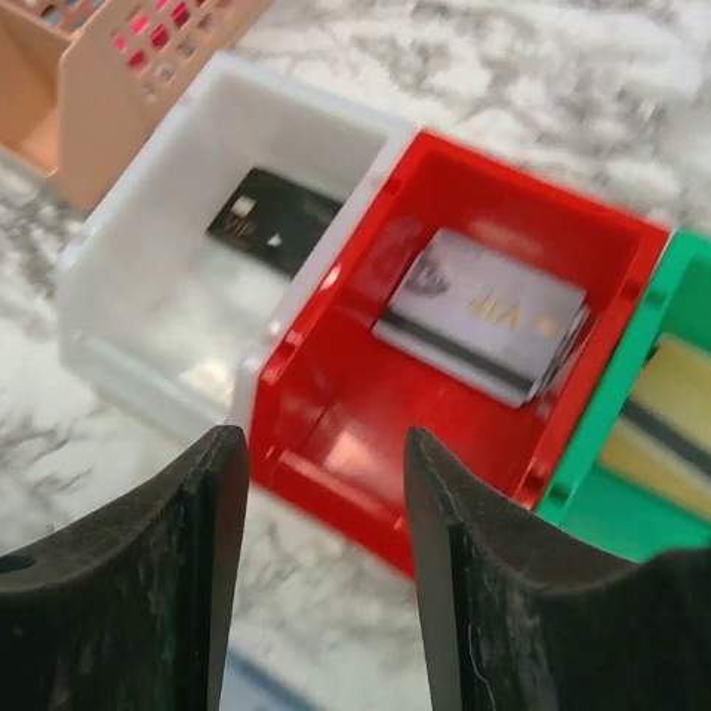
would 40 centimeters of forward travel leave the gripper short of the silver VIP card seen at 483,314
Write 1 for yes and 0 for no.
0
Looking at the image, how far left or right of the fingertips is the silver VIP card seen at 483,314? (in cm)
7.7 centimeters to the right
